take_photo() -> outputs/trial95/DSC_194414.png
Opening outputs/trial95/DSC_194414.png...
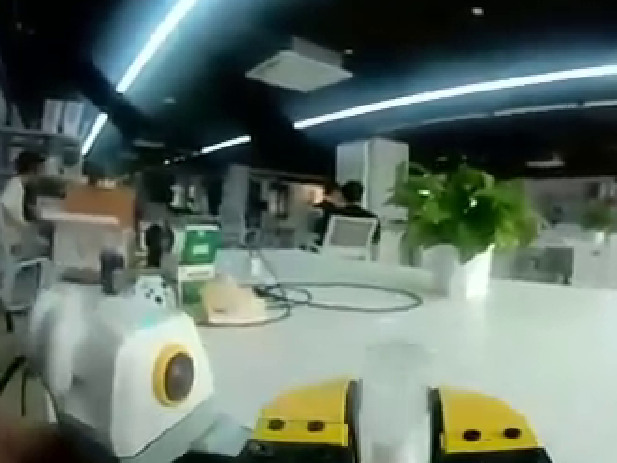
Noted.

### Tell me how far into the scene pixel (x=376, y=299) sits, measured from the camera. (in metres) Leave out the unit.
0.90

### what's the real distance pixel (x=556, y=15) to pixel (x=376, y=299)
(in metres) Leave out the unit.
2.89

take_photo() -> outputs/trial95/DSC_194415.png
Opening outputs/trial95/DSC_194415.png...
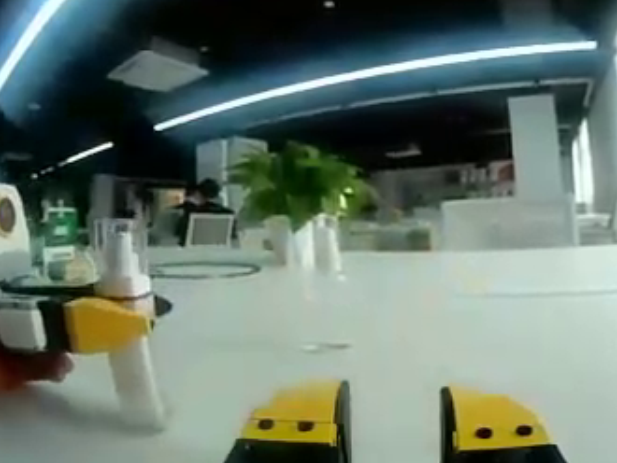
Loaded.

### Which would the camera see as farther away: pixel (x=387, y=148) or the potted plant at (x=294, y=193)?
pixel (x=387, y=148)

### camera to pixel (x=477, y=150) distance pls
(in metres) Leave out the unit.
4.49

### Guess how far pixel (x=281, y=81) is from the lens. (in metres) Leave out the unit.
4.06

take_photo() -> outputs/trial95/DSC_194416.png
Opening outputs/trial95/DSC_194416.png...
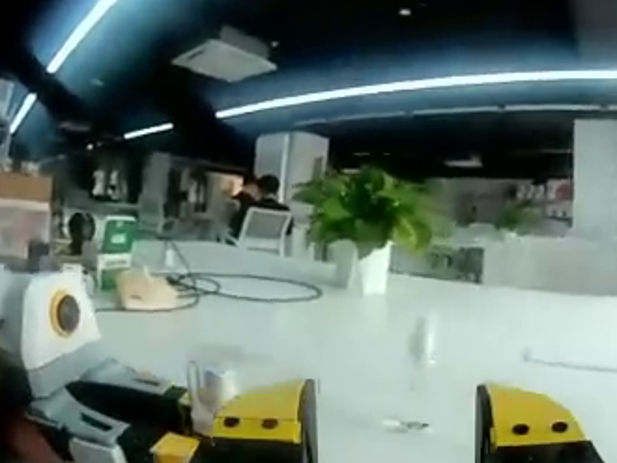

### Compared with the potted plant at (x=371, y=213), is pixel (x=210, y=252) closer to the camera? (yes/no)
No.

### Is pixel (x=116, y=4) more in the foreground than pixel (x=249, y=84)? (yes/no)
Yes.

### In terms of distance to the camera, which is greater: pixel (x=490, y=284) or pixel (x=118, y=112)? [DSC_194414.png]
pixel (x=118, y=112)

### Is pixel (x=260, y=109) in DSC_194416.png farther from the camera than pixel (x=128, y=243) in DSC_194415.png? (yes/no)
Yes.

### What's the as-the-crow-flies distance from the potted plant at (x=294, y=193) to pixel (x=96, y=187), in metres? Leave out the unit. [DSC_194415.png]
5.12

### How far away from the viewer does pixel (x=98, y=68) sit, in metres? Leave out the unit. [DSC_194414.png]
3.97

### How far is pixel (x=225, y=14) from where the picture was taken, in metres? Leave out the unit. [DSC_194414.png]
3.10

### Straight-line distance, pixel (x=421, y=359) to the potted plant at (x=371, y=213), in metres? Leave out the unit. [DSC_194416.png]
0.61

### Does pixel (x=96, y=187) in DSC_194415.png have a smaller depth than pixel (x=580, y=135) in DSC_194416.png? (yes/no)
No.

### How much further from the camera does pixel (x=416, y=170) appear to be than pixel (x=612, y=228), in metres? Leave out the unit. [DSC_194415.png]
2.71

